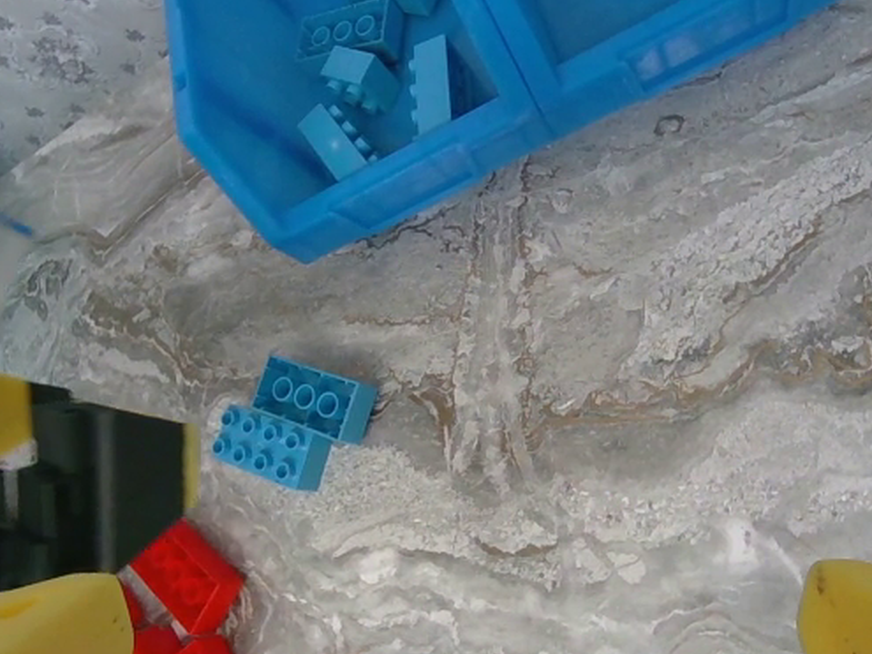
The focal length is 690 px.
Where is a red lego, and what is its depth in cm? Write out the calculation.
Pixel: (191, 577)
Edges: (166, 603), (219, 554)
Apparent span = √((219 − 166)² + (603 − 554)²) = 72 px
True span ≈ 3.8 cm
Depth = focal length × true span ÷ apparent span = 690 × 3.8 ÷ 72 = 36.4 cm
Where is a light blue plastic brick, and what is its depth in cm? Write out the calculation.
Pixel: (272, 448)
Edges: (261, 475), (283, 419)
Apparent span = √((283 − 261)² + (475 − 419)²) = 60 px
True span ≈ 3.1 cm
Depth = focal length × true span ÷ apparent span = 690 × 3.1 ÷ 60 = 35.6 cm
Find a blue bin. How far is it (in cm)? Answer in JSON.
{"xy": [573, 16], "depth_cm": 36.8}
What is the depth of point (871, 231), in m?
0.284
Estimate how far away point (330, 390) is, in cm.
36.6
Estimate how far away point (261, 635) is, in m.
0.365
